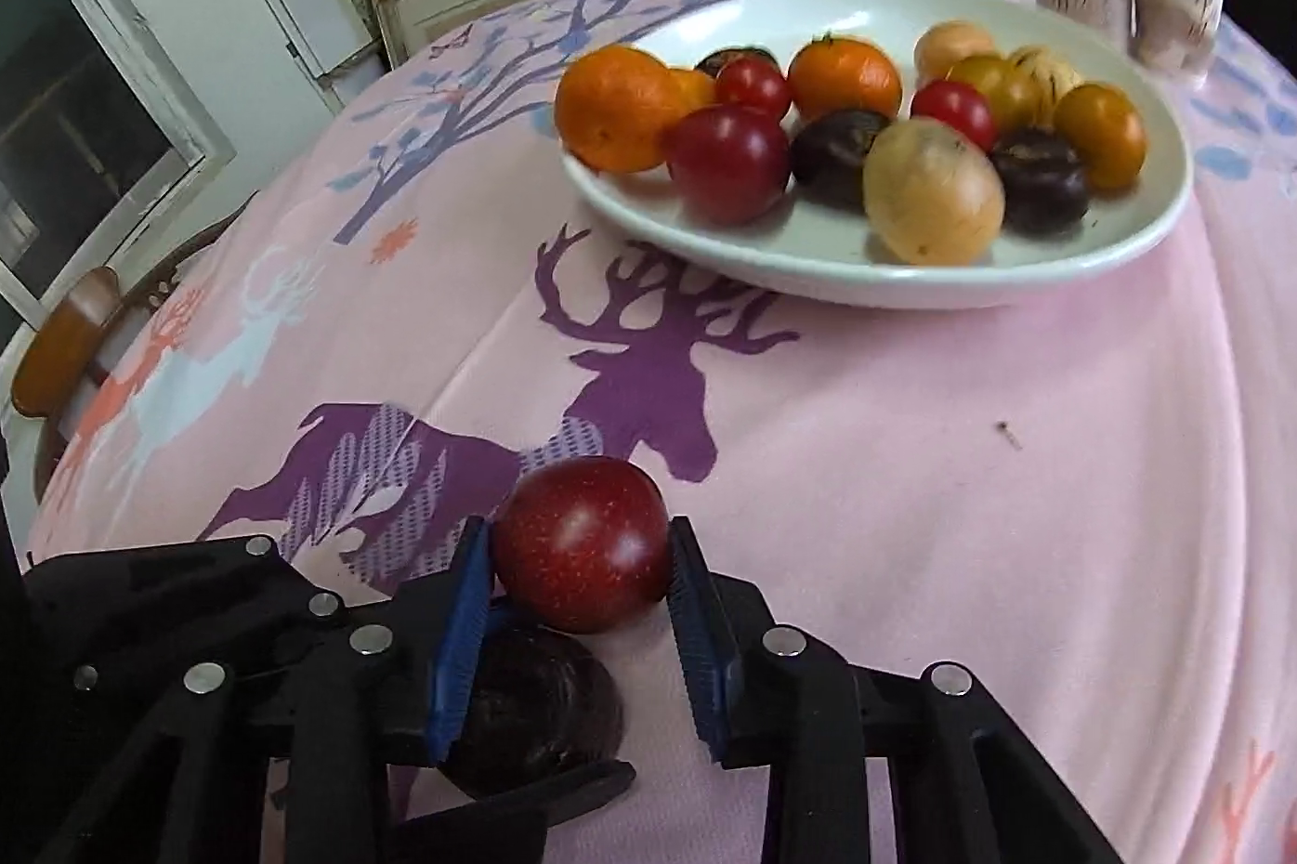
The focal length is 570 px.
In relation to the white plate at (875, 290), is the dark round fruit at (536, 713) right or left in the image?
left
Is the width of the loose red plum larger than 5 cm? Write 1 for yes and 0 for no.
0
The loose red plum stays where it is. Does the white plate at (875, 290) need to be moved left or right to reach it?
left
For moving the dark round fruit at (536, 713) to the white plate at (875, 290), state the direction in the image: up or down.
up
In the image, to move the white plate at (875, 290) to the loose red plum, is the direction down or up?
down
